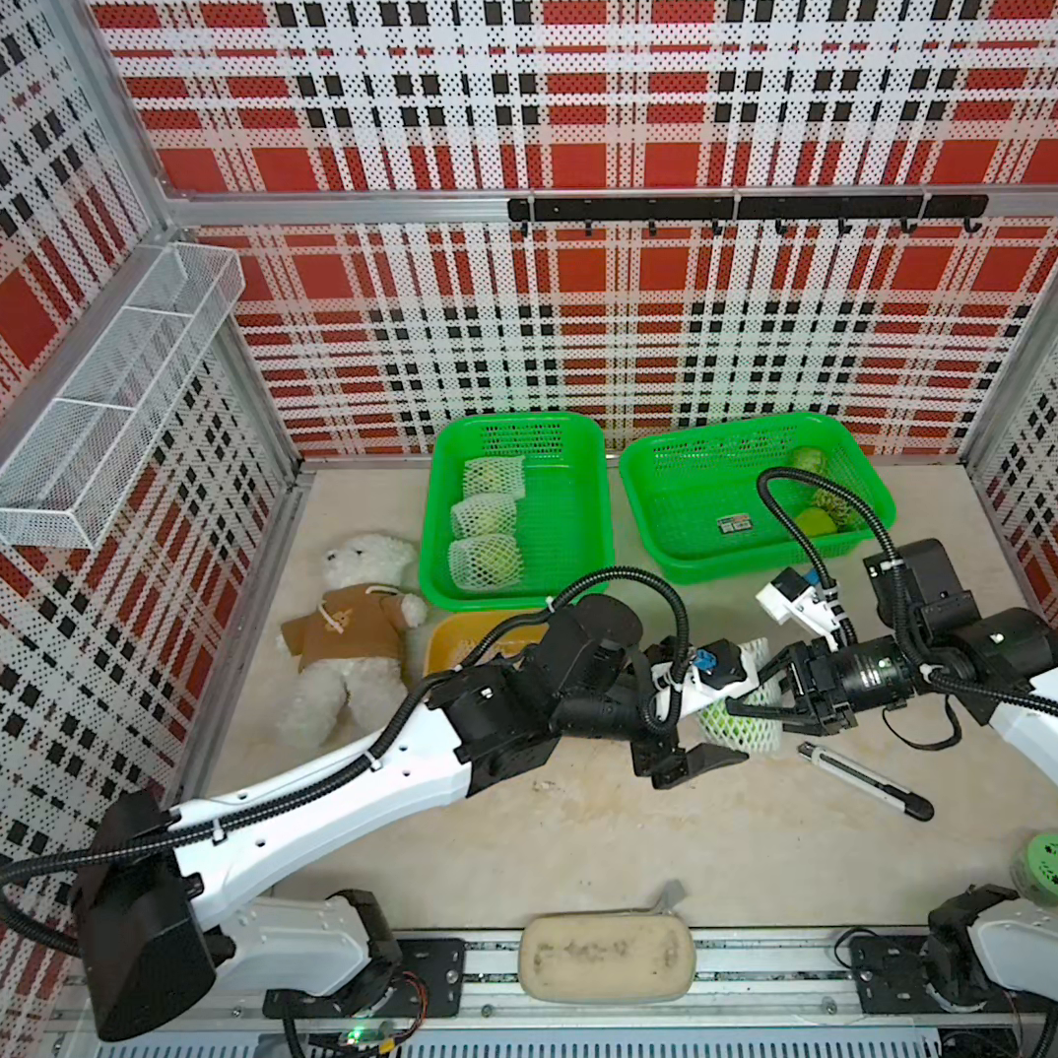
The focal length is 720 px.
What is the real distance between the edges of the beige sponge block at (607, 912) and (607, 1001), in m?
0.079
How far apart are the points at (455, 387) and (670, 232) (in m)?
0.428
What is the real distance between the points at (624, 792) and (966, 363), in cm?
83.7
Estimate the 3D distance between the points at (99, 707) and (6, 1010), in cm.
28.3
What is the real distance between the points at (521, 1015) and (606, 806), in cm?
22.8
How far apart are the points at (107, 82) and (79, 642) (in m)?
0.613
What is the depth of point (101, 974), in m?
0.421
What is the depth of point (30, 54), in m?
0.723
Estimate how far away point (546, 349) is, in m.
1.126
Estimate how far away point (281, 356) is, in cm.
111.0
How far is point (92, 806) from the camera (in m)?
0.798
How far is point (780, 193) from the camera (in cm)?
91.0
